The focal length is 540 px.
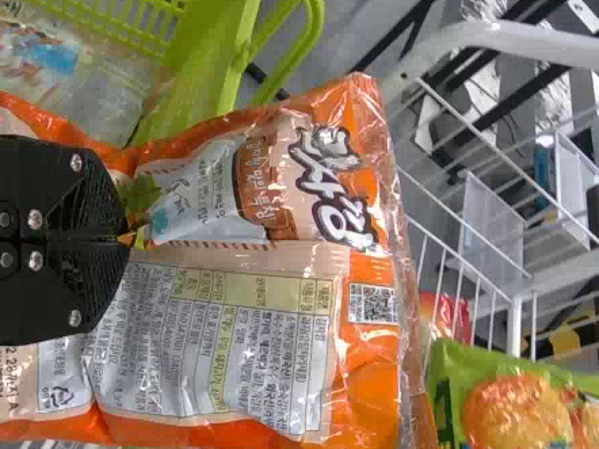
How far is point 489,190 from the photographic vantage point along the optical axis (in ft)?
7.706

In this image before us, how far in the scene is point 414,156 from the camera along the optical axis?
2302 mm

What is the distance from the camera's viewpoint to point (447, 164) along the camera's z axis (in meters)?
2.390

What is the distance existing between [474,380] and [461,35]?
0.236m

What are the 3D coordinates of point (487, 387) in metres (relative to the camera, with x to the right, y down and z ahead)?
(0.128, 0.112, 0.360)

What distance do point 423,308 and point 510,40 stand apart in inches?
9.00

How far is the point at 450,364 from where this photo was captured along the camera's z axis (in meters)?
0.384

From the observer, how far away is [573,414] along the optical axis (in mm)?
333

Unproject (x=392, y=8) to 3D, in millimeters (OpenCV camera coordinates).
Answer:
(479, -1113, 2764)

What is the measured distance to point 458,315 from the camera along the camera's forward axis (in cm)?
47.8

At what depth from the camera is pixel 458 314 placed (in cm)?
47.9

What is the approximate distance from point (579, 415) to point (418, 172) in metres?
2.003

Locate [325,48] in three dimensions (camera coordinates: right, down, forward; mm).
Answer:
(115, -765, 2329)

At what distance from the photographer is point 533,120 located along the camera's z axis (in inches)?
126.22

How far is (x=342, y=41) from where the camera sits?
2413 millimetres
